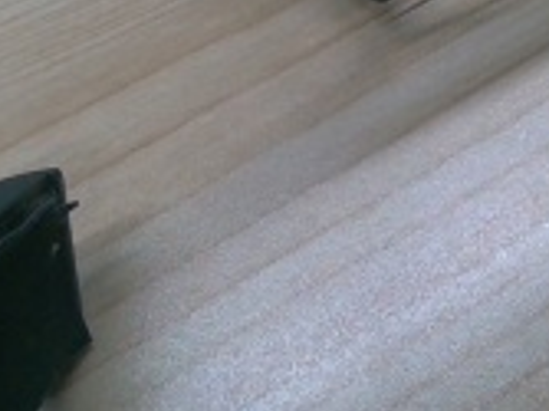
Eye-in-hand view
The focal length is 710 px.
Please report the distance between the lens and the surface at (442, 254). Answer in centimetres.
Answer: 10 cm
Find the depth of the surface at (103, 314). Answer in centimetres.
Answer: 10 cm
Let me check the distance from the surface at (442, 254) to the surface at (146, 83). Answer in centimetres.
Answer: 5 cm
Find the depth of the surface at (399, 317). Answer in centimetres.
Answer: 10 cm
